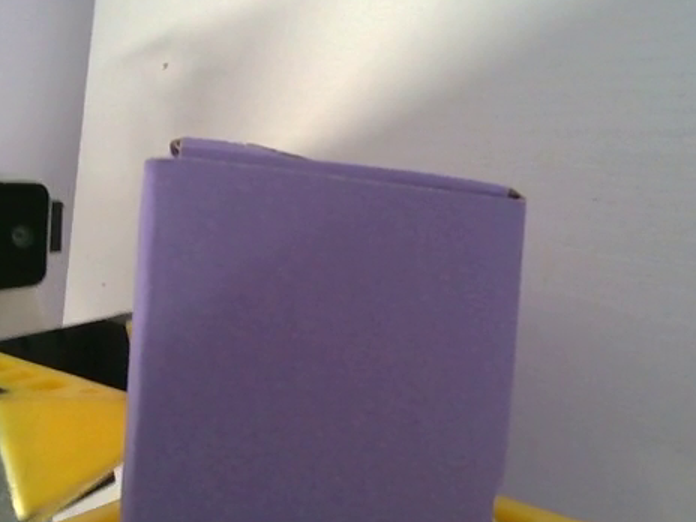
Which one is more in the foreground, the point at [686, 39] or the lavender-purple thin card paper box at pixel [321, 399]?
The lavender-purple thin card paper box at pixel [321, 399].

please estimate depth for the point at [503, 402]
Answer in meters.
0.066 meters.

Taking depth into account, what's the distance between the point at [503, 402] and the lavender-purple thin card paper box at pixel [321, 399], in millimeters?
20 millimeters.

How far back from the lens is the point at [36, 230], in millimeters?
226 millimeters.

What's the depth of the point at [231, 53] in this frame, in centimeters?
27.9 centimeters.

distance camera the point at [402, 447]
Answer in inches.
2.5 inches.

